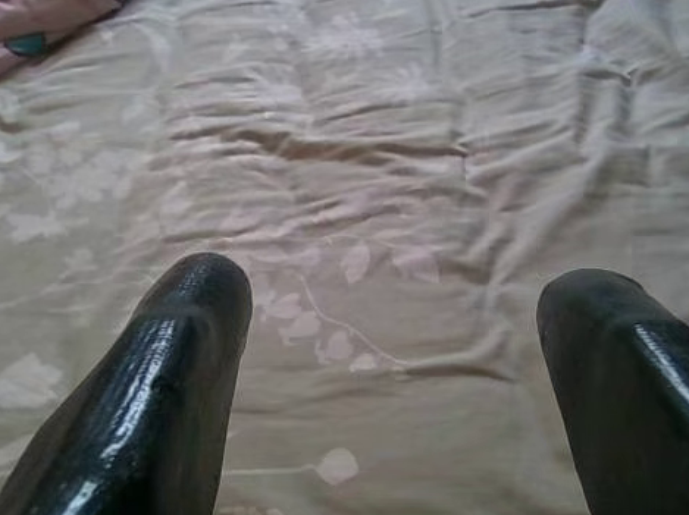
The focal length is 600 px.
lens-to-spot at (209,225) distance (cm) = 41.6
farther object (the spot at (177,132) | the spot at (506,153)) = spot at (177,132)
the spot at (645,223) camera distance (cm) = 36.2
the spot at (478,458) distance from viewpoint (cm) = 28.8
